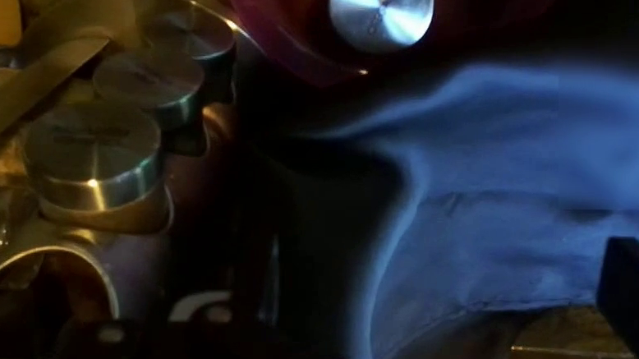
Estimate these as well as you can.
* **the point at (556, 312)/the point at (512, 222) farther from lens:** the point at (556, 312)
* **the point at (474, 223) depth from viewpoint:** 372 millimeters
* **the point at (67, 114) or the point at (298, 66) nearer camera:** the point at (67, 114)
